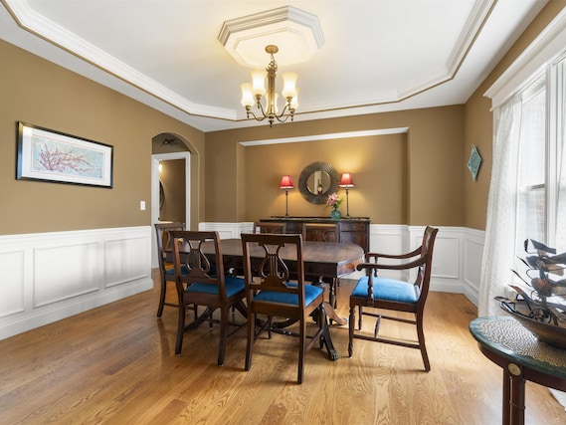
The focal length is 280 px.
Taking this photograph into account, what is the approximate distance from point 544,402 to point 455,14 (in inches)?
105

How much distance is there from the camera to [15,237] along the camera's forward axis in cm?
239

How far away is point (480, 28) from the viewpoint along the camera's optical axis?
2.09 meters

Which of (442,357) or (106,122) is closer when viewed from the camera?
(442,357)

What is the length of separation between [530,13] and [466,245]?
2502 millimetres

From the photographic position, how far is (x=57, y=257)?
2.71 metres

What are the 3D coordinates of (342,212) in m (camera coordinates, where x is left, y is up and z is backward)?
(-0.95, 0.00, -4.38)

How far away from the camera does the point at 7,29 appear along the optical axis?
2183 millimetres

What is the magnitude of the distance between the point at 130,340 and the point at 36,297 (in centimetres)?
106

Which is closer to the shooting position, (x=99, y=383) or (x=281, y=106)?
(x=99, y=383)

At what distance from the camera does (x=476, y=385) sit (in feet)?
5.59

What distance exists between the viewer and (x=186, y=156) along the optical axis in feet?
15.9

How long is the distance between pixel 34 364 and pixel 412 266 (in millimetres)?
2699

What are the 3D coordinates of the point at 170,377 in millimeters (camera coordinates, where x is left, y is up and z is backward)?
(726, -1071, -1801)

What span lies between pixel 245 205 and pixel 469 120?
3526 mm

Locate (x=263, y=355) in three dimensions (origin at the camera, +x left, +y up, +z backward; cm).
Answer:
(14, -106, -206)

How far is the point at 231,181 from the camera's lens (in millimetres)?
4783

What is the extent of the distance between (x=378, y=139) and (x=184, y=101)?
2.87m

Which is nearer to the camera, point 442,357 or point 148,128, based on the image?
point 442,357

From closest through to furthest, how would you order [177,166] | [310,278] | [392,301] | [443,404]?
[443,404], [392,301], [310,278], [177,166]

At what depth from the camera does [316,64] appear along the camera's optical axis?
112 inches

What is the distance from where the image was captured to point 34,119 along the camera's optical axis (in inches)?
99.1

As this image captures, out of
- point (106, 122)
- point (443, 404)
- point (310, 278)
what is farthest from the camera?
point (106, 122)
